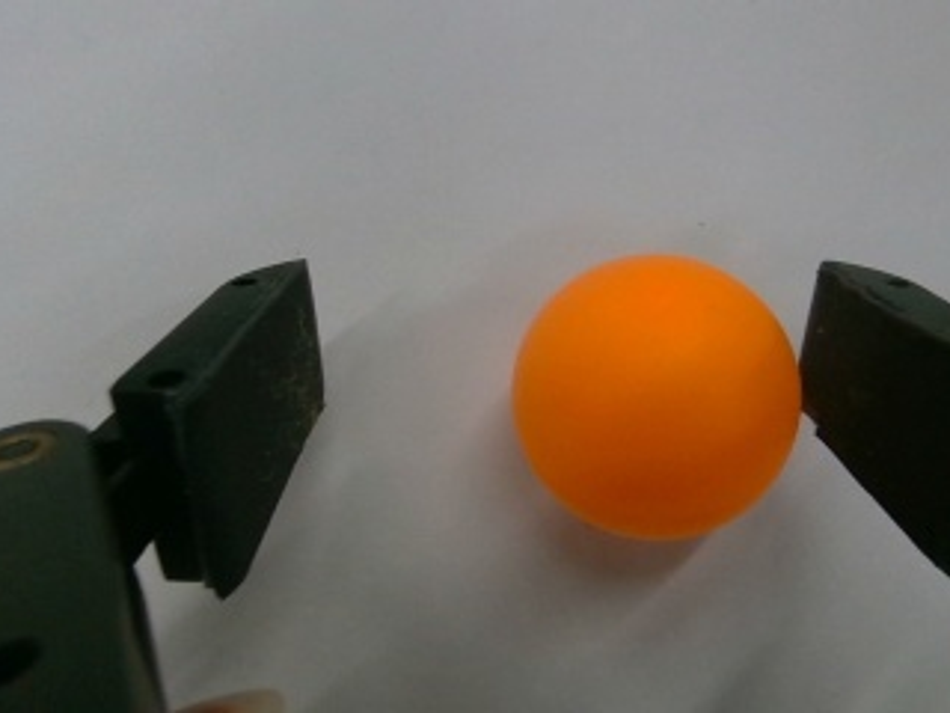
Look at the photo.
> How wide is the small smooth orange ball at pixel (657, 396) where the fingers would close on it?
Roughly 3.8 cm.
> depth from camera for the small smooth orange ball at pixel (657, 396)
Roughly 7.7 cm.
